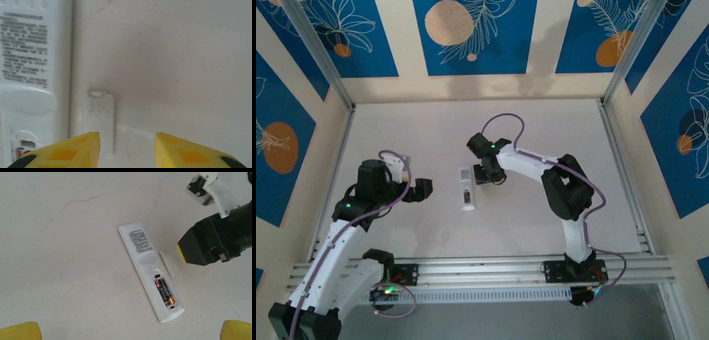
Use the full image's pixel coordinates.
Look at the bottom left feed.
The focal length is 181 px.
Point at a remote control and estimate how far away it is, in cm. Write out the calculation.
Position in the image: (141, 251)
Opposite edges: (131, 223), (174, 318)
Apparent size = √((174 - 131)² + (318 - 223)²) = 104 px
Physical size ≈ 18.0 cm
Depth = focal length × physical size / apparent size = 181 × 18.0 / 104 = 31.3 cm
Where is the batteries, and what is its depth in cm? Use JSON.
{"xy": [164, 291], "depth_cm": 30.0}
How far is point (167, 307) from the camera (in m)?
0.291
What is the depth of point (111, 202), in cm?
35.1
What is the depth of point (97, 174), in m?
0.365
